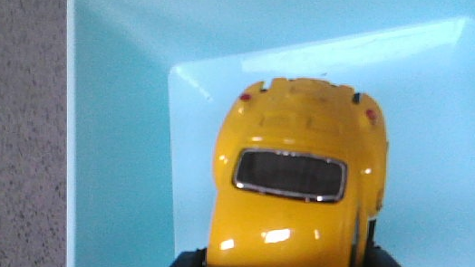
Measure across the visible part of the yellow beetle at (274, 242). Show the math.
Real size: about 3.8 cm
Endpoints: (209, 238), (364, 249)
Size in the image = sqrt((364 - 209)^2 + (249 - 238)^2) = 155 px
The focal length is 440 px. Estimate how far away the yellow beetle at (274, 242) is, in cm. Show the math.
Distance from the camera = focal length * real size / size in the image = 440 * 3.8 / 155 = 10.8 cm
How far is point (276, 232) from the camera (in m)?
0.104
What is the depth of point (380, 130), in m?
0.116
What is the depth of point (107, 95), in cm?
25.5
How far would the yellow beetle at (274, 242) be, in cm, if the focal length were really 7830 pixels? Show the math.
Distance from the camera = focal length * real size / size in the image = 7830 * 3.8 / 155 = 192.0 cm
